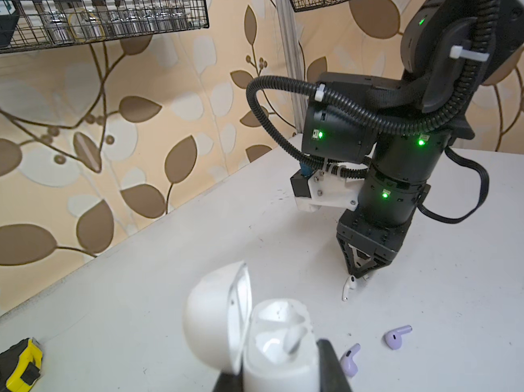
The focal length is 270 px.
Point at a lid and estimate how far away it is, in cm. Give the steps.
Pixel: (218, 305)
Opposite edges: (184, 307), (249, 320)
Size in pixels = sqrt((249 - 184)^2 + (320 - 307)^2) = 66 px
True size: about 1.9 cm
Distance = focal length * true size / size in pixels = 270 * 1.9 / 66 = 7.8 cm
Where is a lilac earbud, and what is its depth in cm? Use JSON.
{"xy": [392, 337], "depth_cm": 27.8}
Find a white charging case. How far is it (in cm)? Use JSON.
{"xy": [261, 340], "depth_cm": 7.3}
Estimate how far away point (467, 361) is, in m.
0.250
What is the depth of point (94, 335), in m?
0.367
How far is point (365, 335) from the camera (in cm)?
28.9
